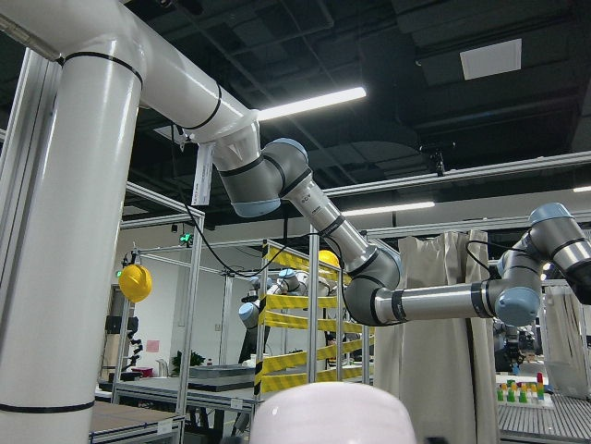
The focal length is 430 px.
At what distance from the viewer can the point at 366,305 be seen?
1.07m

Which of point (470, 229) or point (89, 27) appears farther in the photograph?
point (470, 229)

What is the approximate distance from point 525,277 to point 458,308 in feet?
0.49

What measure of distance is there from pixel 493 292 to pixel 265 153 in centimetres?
61.5

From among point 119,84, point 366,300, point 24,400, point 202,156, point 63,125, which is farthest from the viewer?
point 366,300

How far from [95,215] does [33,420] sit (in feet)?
0.89

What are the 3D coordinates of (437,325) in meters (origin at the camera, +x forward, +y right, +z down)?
(2.011, 0.662, 0.492)

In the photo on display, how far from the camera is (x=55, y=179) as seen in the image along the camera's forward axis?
0.60 meters

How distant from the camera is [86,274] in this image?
1.968ft

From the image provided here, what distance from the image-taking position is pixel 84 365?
23.03 inches

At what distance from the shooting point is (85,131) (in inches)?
24.66

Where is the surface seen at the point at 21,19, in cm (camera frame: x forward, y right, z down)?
(60.8, -39.4, -28.7)

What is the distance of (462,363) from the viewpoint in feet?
6.16

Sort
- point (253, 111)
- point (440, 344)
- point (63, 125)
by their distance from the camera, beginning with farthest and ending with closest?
point (440, 344)
point (253, 111)
point (63, 125)

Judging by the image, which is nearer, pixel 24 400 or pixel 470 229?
pixel 24 400

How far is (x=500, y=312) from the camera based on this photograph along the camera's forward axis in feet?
2.82

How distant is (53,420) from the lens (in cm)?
53.5

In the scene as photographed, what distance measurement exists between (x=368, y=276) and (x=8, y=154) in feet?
2.73

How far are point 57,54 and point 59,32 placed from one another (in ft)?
0.20

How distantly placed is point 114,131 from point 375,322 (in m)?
0.74

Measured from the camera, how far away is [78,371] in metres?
0.57

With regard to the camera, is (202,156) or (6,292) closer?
(6,292)

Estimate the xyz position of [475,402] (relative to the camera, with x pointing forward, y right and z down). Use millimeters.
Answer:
(1829, 765, 781)
